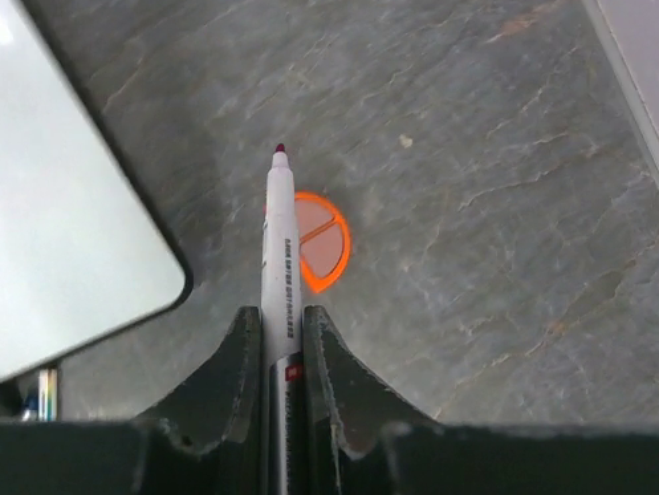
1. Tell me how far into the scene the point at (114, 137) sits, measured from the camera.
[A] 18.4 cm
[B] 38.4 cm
[B] 38.4 cm
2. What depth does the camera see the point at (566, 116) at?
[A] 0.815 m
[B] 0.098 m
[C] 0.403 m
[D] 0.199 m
[C] 0.403 m
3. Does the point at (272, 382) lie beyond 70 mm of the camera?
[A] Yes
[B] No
[A] Yes
